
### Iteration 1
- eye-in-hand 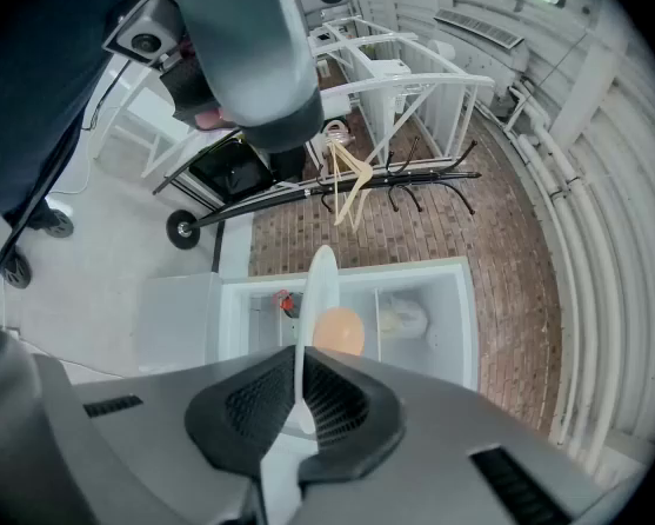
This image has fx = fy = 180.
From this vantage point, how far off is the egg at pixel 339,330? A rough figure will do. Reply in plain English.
13 centimetres from the camera.


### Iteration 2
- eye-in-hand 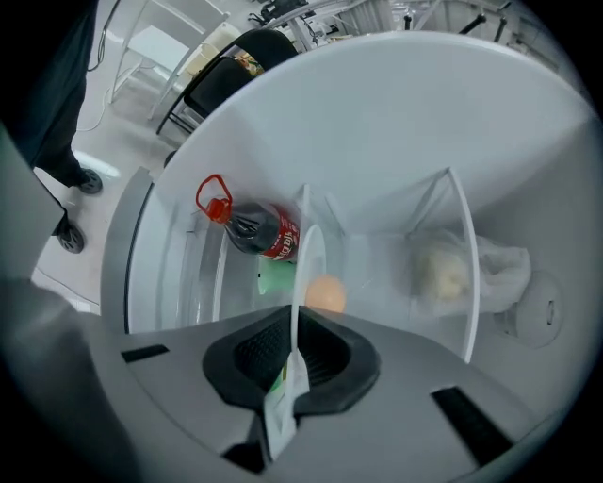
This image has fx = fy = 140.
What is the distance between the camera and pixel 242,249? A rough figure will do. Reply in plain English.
Depth: 23 centimetres.

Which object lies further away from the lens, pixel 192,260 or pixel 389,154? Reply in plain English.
Farther: pixel 192,260

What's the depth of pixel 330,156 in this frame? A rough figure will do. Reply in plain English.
15 centimetres.

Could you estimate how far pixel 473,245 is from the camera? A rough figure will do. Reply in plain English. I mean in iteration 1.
Around 96 centimetres.

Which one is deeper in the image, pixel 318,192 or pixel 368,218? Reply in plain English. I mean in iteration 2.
I'd go with pixel 368,218.

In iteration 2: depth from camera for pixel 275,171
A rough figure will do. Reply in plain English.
Somewhere near 19 centimetres.

